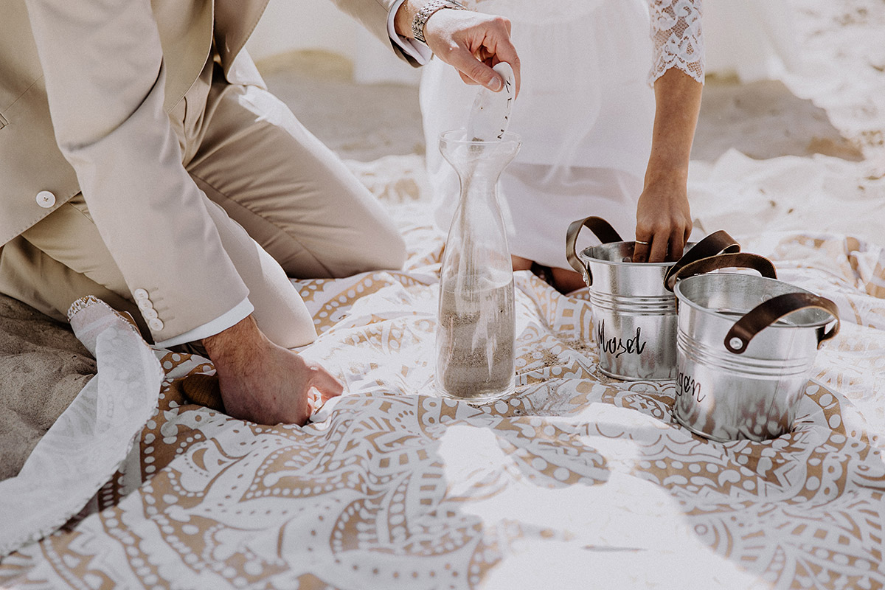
- farther item, the metal bucket @ [633, 300] vs the leather bucket handle @ [774, 315]: The metal bucket
- range to the white dress shirt cuff @ [212, 325]: 107.9 cm
- real length of the white dress shirt cuff @ [212, 325]: 10.4 cm
